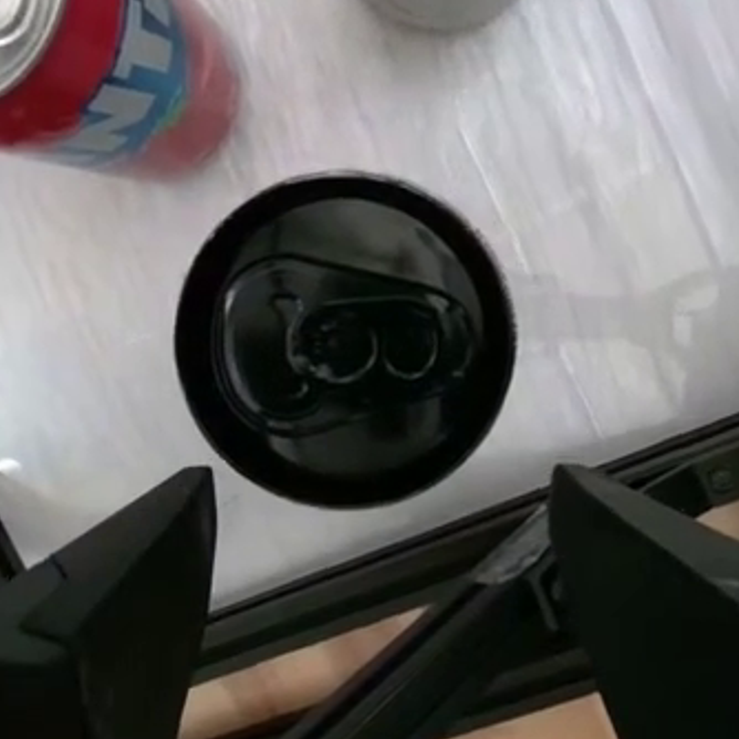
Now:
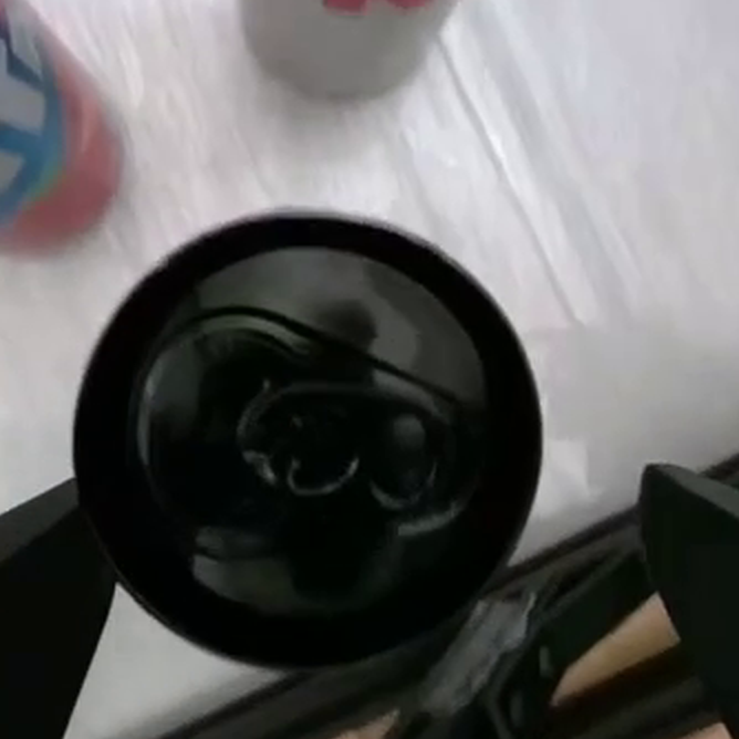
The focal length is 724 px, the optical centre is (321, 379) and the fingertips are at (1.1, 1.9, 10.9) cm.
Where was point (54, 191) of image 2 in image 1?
[178, 123]
